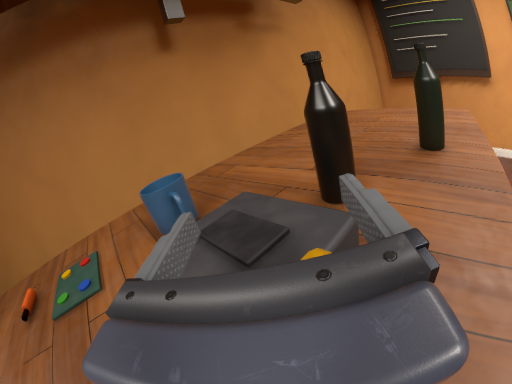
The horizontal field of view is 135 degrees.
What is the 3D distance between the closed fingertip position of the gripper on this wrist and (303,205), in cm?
11.7

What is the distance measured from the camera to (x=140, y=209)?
0.611m

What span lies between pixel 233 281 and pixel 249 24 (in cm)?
146.4

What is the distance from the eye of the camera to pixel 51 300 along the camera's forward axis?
0.885ft

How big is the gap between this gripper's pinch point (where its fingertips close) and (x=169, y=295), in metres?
0.101

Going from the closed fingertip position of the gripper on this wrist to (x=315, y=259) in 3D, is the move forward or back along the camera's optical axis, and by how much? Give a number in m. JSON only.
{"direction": "back", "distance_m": 0.092}

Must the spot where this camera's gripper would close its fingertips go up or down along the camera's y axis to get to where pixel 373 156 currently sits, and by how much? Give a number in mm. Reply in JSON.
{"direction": "up", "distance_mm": 97}

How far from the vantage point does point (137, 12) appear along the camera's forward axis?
0.658 metres

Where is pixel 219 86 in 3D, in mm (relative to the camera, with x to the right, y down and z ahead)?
(-188, -544, 1023)

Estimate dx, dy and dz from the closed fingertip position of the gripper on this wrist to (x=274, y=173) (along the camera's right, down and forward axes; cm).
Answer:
(4.1, -5.8, 39.8)

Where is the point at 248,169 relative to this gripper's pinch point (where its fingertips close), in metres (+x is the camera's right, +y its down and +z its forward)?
(-0.029, -0.078, 0.492)

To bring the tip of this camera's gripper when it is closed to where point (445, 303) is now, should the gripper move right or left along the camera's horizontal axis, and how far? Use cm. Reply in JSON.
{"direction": "right", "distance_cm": 3.8}

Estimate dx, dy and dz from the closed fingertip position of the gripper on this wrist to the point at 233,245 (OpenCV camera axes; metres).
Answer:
(-0.029, 0.043, 0.057)

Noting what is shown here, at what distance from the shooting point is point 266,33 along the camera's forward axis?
116.5 centimetres

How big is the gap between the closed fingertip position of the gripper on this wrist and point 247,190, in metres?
0.347

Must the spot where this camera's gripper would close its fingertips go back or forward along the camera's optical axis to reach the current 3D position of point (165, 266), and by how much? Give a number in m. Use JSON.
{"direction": "back", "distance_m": 0.045}

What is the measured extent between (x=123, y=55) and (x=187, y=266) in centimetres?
95.2

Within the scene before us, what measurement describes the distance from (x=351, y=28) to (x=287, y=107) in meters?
1.846

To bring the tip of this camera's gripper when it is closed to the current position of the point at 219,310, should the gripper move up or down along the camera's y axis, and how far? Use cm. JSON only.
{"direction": "down", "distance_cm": 2.3}

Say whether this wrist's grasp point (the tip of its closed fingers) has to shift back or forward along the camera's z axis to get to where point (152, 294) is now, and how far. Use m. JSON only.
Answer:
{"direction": "back", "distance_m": 0.089}
